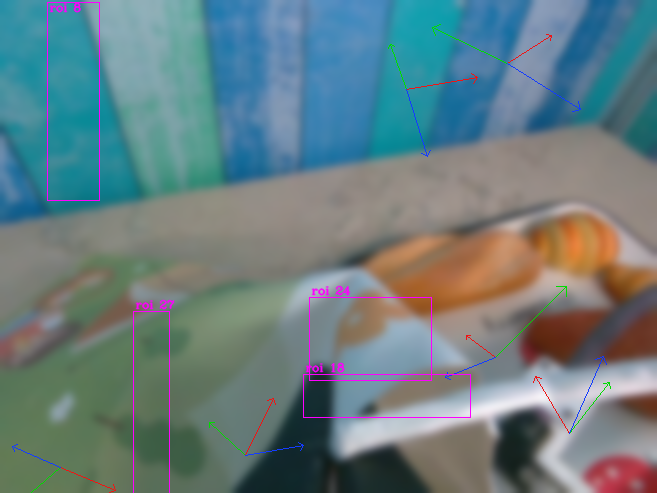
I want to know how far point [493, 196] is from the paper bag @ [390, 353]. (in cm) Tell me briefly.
45.6 cm or so.
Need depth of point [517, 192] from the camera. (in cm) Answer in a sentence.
The depth is 50.5 cm.
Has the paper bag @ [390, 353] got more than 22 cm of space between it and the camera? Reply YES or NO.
NO.
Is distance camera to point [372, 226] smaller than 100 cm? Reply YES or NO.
YES.
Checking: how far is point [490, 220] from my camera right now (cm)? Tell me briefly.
46.3 cm or so.
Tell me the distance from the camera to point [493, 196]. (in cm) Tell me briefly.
Roughly 49.6 cm.
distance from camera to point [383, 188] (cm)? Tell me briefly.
Roughly 48.6 cm.
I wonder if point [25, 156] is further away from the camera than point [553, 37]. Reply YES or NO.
NO.
